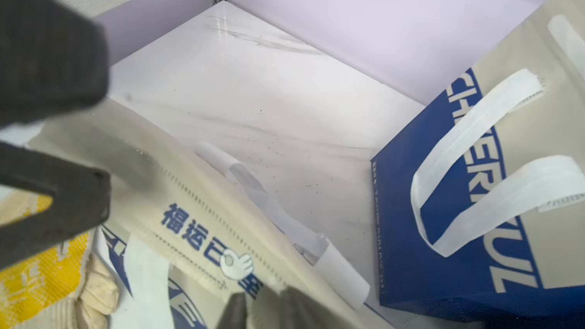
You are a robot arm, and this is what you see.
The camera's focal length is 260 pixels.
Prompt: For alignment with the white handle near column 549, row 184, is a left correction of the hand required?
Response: no

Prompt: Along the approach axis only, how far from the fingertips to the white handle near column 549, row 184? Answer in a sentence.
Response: Projected onto the approach axis, the distance from the fingertips to the white handle near column 549, row 184 comes to 7.1 centimeters.

